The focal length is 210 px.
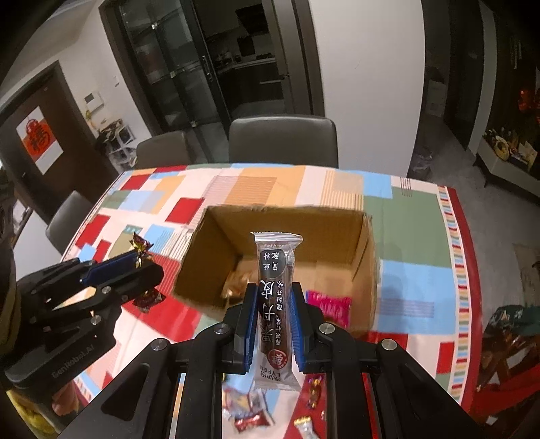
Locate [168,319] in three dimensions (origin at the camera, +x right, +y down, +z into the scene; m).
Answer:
(-0.214, 0.179, 0.363)

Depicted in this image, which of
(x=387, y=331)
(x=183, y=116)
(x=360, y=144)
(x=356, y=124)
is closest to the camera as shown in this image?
(x=387, y=331)

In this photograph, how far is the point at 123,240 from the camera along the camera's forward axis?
0.542 metres

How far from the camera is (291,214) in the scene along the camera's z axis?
27.7 cm

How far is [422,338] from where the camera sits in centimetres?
25.1

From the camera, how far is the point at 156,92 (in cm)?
131.0

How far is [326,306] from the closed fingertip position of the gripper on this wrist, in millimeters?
202

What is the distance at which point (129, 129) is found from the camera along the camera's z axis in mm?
1555

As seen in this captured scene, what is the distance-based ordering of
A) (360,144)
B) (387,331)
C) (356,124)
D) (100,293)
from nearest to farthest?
(100,293) → (387,331) → (356,124) → (360,144)

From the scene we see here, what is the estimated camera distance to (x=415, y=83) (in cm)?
70.7

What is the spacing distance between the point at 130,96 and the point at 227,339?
2.108 metres

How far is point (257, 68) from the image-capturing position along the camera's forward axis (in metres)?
2.437

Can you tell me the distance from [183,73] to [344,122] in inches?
49.14

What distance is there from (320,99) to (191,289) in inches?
47.83

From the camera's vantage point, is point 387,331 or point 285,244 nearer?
point 285,244

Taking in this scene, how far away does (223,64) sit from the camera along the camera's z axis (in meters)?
2.613

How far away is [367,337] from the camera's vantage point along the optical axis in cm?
28.1

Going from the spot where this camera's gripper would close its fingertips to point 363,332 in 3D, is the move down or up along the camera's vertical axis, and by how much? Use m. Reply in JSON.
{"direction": "down", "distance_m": 0.058}

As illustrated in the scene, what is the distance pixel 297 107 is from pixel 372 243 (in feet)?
4.741

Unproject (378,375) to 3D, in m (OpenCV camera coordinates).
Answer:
(0.039, 0.054, 0.057)

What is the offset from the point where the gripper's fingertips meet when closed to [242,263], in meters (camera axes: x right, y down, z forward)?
(-0.062, 0.025, 0.273)

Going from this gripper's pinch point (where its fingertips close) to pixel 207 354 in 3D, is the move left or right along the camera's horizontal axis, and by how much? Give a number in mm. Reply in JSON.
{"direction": "left", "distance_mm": 25}

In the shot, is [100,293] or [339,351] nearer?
[339,351]

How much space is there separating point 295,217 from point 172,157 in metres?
0.708

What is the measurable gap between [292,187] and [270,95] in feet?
10.049

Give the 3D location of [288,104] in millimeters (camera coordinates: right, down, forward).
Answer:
(116, -973, 1363)
